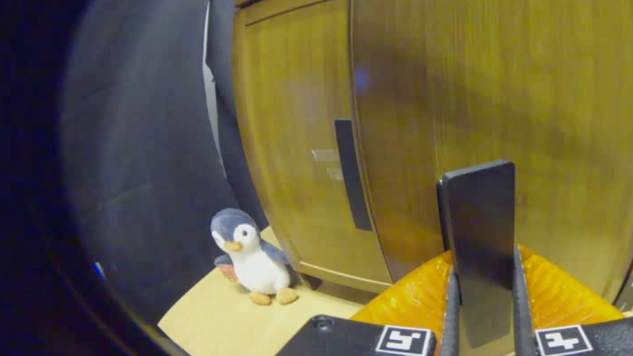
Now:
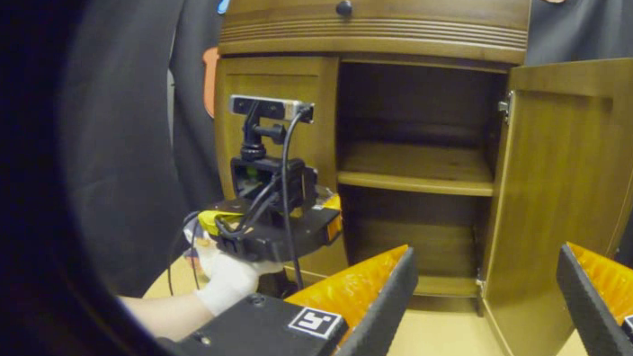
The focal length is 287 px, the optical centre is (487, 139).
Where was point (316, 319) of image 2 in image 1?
on the gripper
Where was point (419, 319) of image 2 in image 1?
hidden
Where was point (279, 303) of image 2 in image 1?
on the gripper
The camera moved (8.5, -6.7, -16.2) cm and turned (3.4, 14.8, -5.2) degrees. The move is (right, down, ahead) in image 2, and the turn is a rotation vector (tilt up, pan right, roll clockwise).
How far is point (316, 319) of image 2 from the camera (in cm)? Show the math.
Match in image 1: it moves with the camera, so can't triangulate
Depth ~ 6.5 cm
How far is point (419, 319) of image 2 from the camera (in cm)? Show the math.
Match in image 1: hidden, so can't triangulate
Depth ~ 52.3 cm
